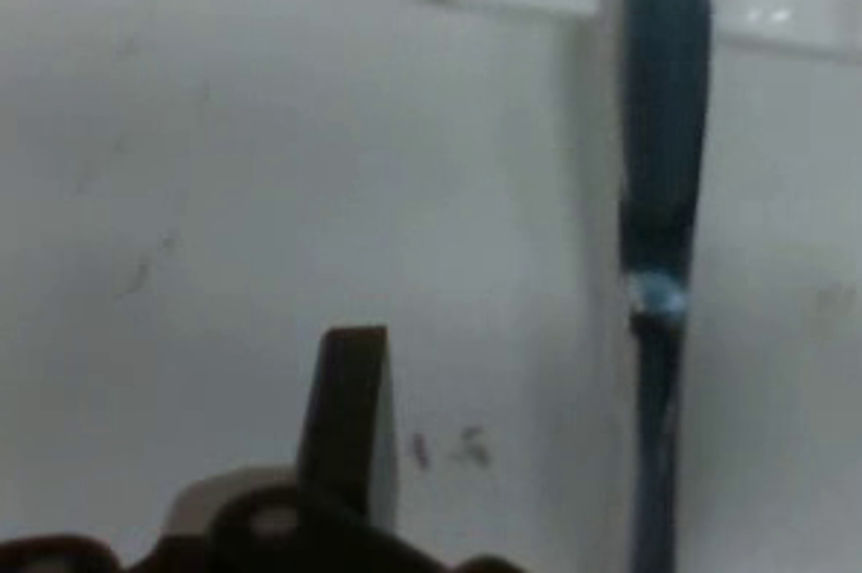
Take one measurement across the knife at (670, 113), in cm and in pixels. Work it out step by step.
True size ≈ 1.4 cm
Edge pixels: (622, 112), (706, 115)
Apparent size = √((706 − 622)² + (115 − 112)²) = 84 px
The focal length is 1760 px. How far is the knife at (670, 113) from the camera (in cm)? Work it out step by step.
Depth = focal length × true size ÷ apparent size = 1760 × 1.4 ÷ 84 = 29.3 cm
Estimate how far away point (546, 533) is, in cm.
29.7
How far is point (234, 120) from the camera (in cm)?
30.8
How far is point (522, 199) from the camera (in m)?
0.300
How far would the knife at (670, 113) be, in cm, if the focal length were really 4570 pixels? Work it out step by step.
Depth = focal length × true size ÷ apparent size = 4570 × 1.4 ÷ 84 = 76.2 cm
